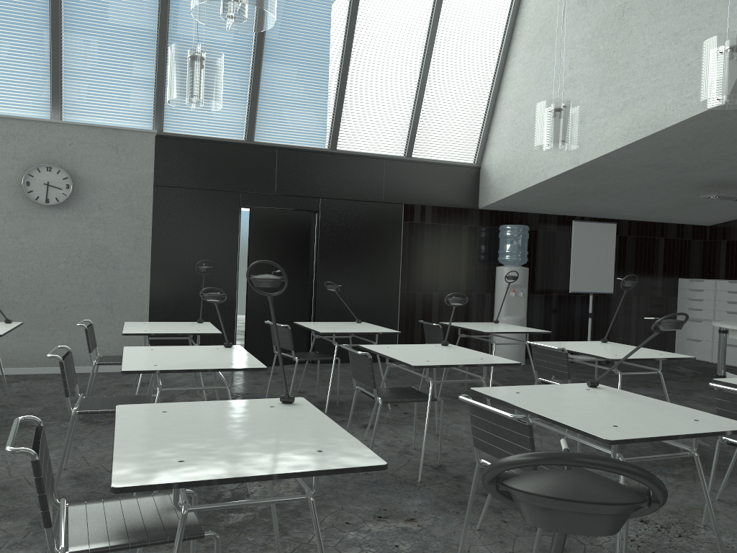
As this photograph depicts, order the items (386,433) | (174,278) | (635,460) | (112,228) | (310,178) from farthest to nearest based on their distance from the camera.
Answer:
(310,178) > (174,278) > (112,228) > (386,433) > (635,460)

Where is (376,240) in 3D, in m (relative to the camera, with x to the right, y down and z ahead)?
(0.09, -0.44, 7.84)

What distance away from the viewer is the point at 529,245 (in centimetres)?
861

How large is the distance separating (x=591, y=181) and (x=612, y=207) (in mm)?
1487

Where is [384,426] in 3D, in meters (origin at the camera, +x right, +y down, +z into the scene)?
(0.12, 1.12, 4.76)

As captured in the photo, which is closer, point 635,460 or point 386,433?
point 635,460

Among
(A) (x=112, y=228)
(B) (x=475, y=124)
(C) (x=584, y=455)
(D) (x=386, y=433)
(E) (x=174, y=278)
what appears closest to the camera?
(C) (x=584, y=455)

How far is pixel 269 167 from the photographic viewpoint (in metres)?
7.34

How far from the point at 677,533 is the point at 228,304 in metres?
5.29

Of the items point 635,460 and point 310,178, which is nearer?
point 635,460

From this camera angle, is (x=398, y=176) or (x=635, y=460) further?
(x=398, y=176)

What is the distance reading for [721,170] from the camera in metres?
6.78

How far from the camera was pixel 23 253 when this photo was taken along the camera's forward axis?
20.6 feet

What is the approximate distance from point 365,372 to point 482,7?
558 centimetres

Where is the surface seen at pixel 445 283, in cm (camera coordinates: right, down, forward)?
(99, 9, 817)

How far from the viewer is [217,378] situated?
6.47 meters

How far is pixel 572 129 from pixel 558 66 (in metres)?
2.02

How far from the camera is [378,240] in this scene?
7850 millimetres

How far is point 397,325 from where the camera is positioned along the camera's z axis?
798 cm

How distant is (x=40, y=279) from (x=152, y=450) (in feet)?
17.4

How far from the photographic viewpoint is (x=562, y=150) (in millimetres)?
5548

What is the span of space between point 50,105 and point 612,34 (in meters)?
5.66

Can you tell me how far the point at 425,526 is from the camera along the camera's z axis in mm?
2963
